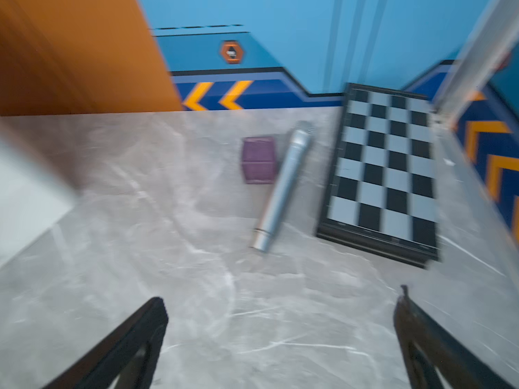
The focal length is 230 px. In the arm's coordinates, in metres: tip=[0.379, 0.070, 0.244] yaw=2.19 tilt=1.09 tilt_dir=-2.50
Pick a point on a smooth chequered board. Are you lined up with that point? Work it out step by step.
Smooth chequered board: at (383, 168)
Going straight down, the gripper lands at: (286, 340)
Error right in the image ~ 0.158 m
Error up in the image ~ 0.214 m
Image right, in the arm's axes = (cos(yaw), sin(yaw)) = (cos(2.19), sin(2.19)) = (-0.580, 0.814)
Image up, in the arm's axes = (-sin(yaw), cos(yaw)) = (-0.814, -0.580)
Move = error right * image right + error up * image up = 0.158 * (-0.580, 0.814) + 0.214 * (-0.814, -0.580) = (-0.266, 0.004) m
Target = tip + move = (0.379, 0.070) + (-0.266, 0.004) = (0.113, 0.074) m
Length of the move = sqrt((-0.266)**2 + 0.004**2) = 0.266 m
Lined up (within 0.02 m)? 0.266 >= 0.02, so no
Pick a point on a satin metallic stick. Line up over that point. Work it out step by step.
Satin metallic stick: at (282, 186)
Going straight down, the gripper lands at: (286, 340)
Error right in the image ~ -0.004 m
Error up in the image ~ 0.188 m
Image right, in the arm's axes = (cos(yaw), sin(yaw)) = (cos(2.19), sin(2.19)) = (-0.580, 0.814)
Image up, in the arm's axes = (-sin(yaw), cos(yaw)) = (-0.814, -0.580)
Move = error right * image right + error up * image up = -0.004 * (-0.580, 0.814) + 0.188 * (-0.814, -0.580) = (-0.151, -0.112) m
Target = tip + move = (0.379, 0.070) + (-0.151, -0.112) = (0.228, -0.042) m
Length of the move = sqrt((-0.151)**2 + (-0.112)**2) = 0.188 m
Lined up before the move (within 0.02 m)? 0.188 >= 0.02, so no
